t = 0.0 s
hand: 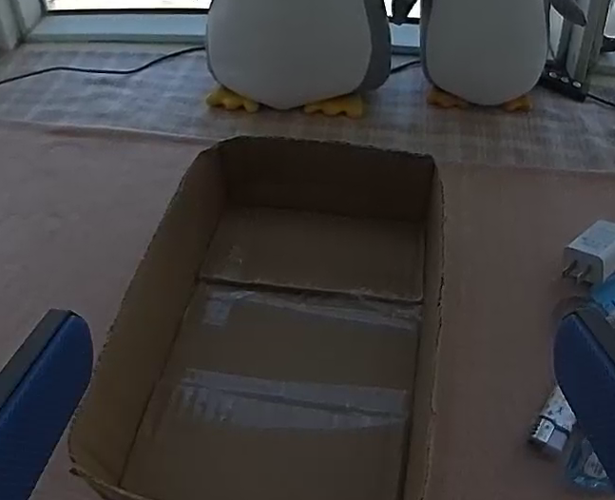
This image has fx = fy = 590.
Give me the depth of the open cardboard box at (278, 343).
Roughly 14.5 in.
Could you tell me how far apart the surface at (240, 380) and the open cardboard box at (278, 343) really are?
Roughly 1.4 in.
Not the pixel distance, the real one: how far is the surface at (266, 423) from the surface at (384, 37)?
Roughly 14.3 in.
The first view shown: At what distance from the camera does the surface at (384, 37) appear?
Roughly 20.3 in.
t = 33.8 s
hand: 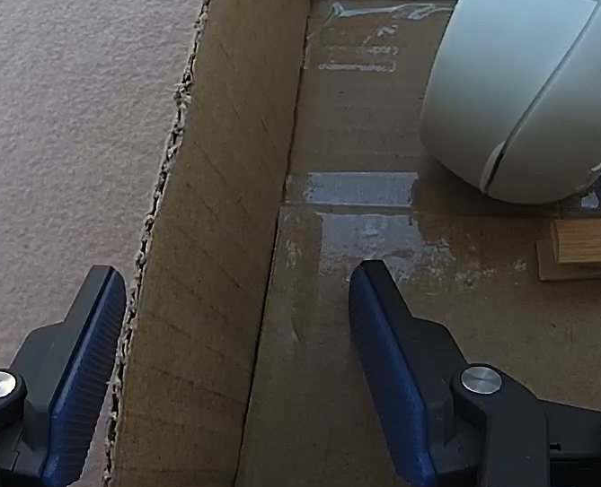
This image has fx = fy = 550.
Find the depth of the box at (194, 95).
Roughly 3.7 in.
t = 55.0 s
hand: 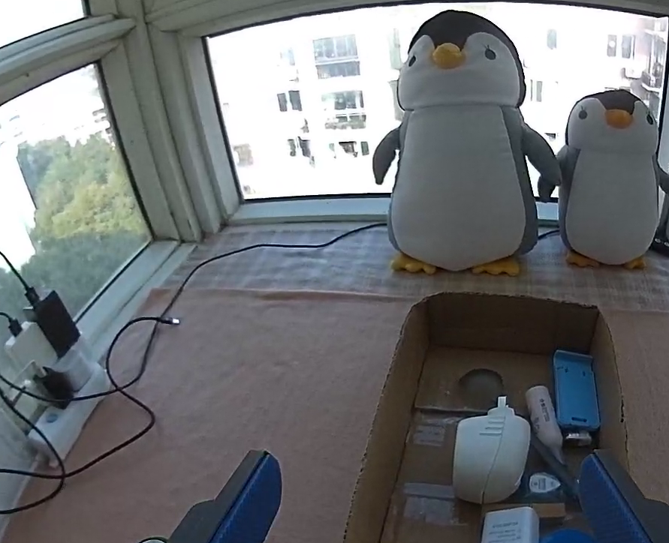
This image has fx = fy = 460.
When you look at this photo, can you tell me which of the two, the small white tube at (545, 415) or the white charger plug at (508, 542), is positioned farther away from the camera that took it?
The small white tube.
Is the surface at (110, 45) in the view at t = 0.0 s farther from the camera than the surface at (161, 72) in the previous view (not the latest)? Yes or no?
Yes.
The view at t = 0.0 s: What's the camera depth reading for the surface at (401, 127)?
Roughly 20.6 in.
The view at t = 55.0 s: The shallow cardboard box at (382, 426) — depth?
Roughly 12.2 in.
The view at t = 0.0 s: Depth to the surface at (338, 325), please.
Roughly 14.8 in.
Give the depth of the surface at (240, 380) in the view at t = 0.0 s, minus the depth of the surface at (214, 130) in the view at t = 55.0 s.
-13.0 in.
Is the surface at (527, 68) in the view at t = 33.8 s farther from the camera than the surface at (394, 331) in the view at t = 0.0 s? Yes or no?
No.
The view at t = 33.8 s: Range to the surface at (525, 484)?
Roughly 2.5 in.
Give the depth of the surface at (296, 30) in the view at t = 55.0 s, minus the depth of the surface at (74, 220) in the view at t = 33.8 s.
16.9 in.
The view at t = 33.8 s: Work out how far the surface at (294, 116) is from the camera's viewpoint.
Roughly 6.2 in.
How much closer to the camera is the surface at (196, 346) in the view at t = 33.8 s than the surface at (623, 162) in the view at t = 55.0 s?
13.0 in.
